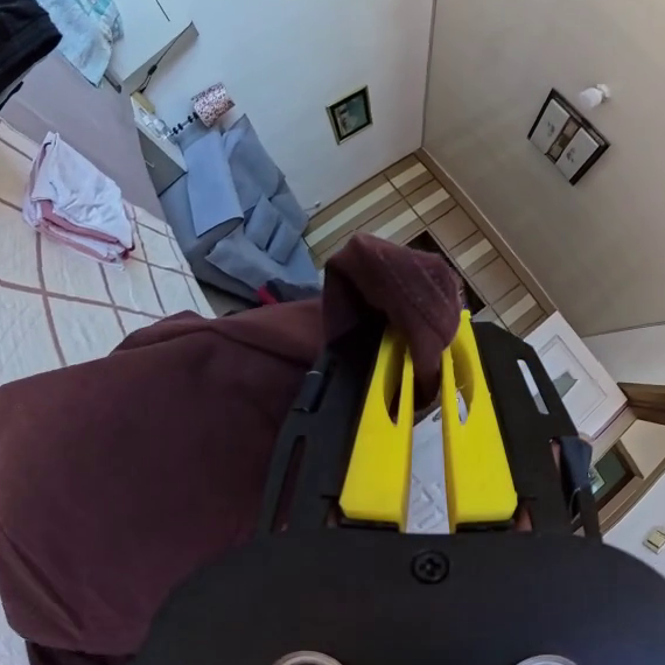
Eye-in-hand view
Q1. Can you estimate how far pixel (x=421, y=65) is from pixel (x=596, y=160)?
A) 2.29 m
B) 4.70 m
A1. A)

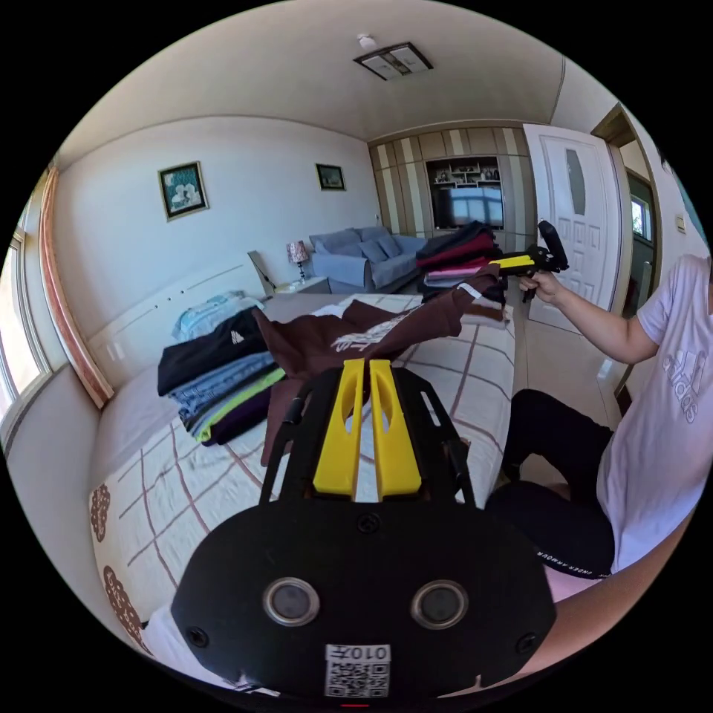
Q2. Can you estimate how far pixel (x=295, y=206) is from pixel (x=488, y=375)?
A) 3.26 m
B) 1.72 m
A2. A)

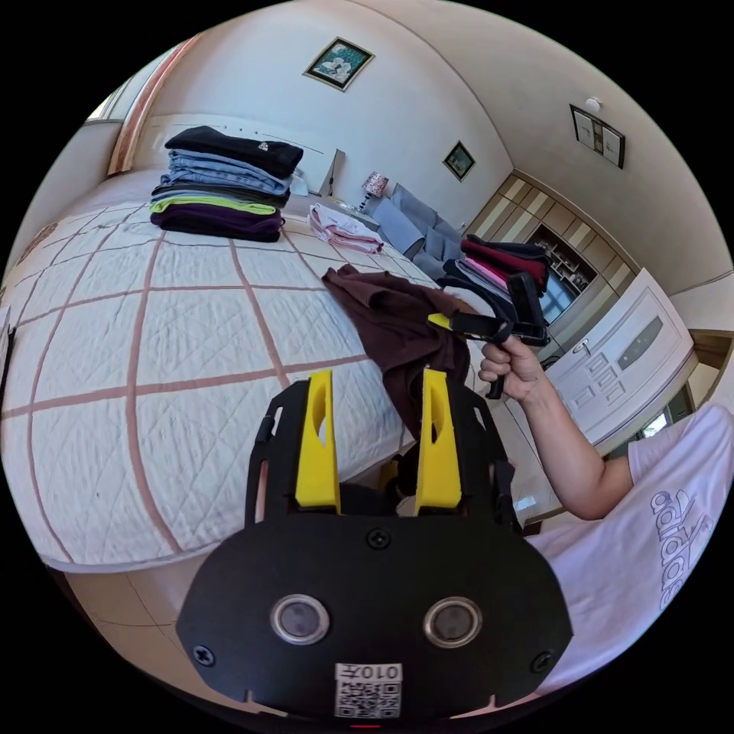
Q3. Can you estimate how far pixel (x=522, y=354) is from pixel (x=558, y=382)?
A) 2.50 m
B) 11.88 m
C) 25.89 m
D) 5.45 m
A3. A)

